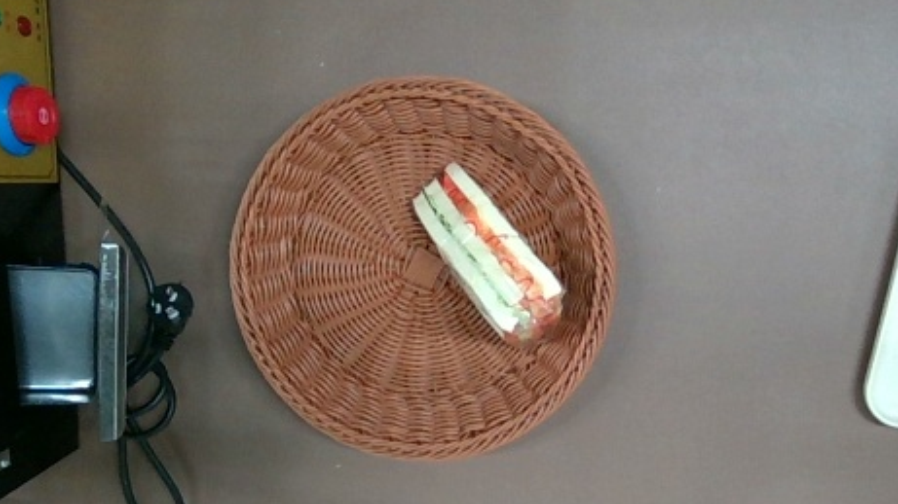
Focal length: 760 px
Q1. Which of the sandwich at pixel (x=489, y=253) or the basket at pixel (x=312, y=298) would a compact lightbox less easily hold for photographing?
A1. The basket.

Q2. If the sandwich at pixel (x=489, y=253) rested centered on top of the basket at pixel (x=312, y=298), would it hide the basket at pixel (x=312, y=298) from a camera looking straight down?
A2. No.

